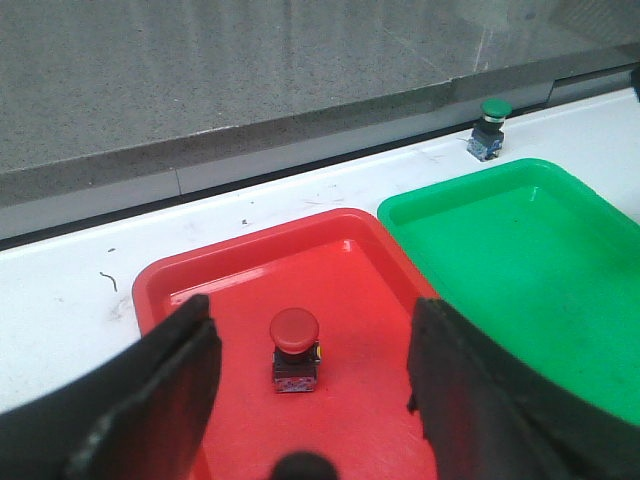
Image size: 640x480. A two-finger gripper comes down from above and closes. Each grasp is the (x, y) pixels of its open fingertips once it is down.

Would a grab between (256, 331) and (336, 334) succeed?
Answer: Yes

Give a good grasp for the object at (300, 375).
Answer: [[259, 348], [332, 349]]

